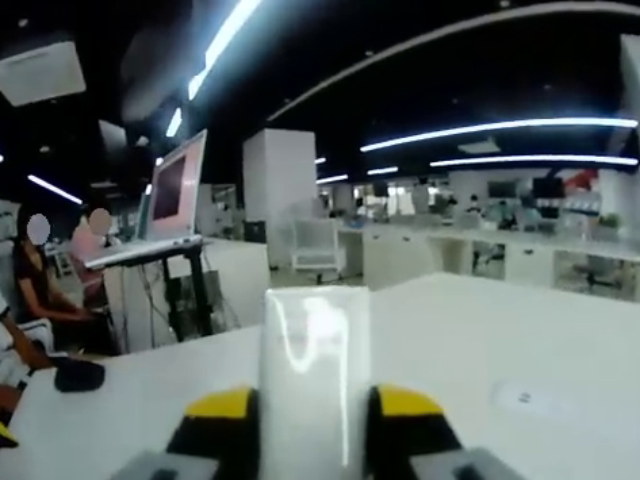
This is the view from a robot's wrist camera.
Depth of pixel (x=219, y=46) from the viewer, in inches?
That's 80.1 inches.
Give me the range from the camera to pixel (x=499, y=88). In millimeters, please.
2777 millimeters.
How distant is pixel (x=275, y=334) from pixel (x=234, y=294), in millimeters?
Close to 1968 millimeters.
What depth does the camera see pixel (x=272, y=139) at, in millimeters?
4707 millimeters, roughly.
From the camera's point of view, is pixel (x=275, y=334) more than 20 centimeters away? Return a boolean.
False
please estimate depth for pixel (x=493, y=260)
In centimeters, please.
That's 324.9 centimeters.
